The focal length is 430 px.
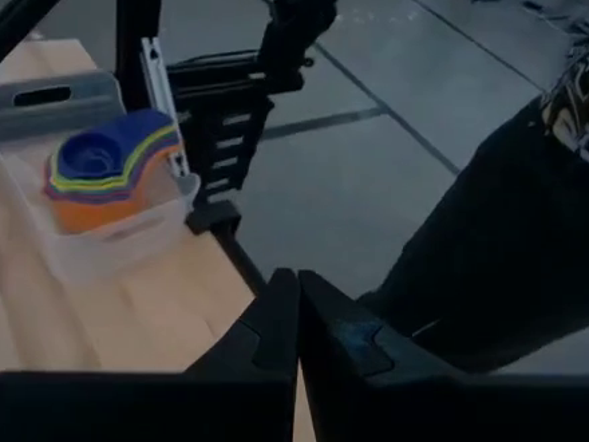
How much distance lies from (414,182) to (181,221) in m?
1.892

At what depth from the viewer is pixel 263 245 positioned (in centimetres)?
159.8

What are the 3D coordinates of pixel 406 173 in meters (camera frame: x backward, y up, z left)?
(-2.184, 0.235, -0.548)

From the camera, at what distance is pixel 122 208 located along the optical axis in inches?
14.51

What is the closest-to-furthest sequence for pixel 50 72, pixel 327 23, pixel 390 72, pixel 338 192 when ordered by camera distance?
pixel 50 72 < pixel 327 23 < pixel 338 192 < pixel 390 72

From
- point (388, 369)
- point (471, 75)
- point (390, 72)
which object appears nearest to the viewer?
point (388, 369)

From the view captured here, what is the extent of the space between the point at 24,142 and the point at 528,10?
551.8 centimetres

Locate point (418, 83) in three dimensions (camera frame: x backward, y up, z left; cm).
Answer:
(-289.0, 90.0, -80.6)

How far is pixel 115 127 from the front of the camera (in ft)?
1.274

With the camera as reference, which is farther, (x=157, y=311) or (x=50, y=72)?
(x=50, y=72)

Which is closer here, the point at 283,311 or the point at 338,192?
the point at 283,311

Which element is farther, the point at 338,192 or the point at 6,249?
the point at 338,192

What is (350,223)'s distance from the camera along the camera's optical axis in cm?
182.3

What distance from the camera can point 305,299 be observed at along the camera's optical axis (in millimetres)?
88

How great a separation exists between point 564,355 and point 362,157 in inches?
46.02

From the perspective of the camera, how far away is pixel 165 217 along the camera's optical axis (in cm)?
36.9

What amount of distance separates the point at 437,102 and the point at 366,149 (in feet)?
2.874

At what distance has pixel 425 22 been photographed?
3703mm

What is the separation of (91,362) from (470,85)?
3.305 metres

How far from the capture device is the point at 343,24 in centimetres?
314.9

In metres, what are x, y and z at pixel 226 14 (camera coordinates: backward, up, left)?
(-2.781, 1.347, 0.443)

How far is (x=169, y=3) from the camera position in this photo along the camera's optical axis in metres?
2.651

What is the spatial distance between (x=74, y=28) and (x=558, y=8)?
15.185 feet
